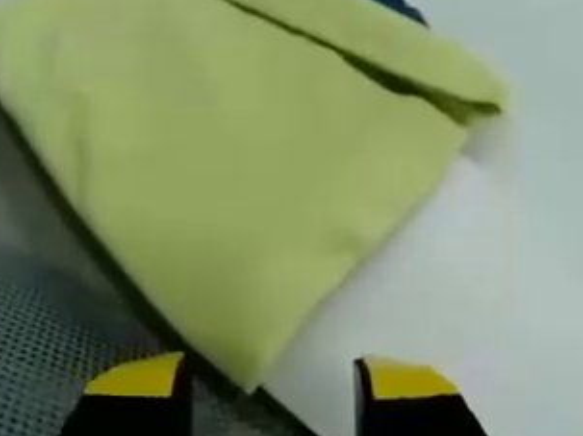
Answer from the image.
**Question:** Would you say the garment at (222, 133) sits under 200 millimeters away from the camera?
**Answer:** yes

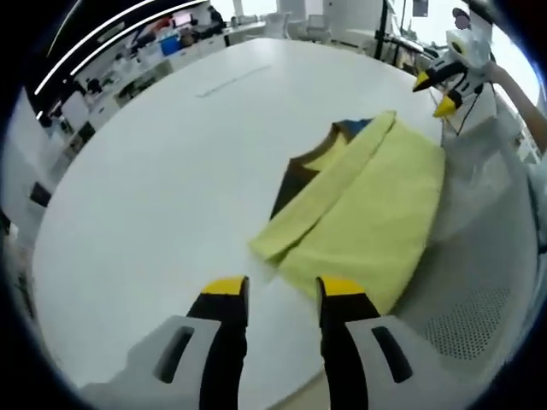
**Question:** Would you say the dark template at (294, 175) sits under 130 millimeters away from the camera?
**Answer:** no

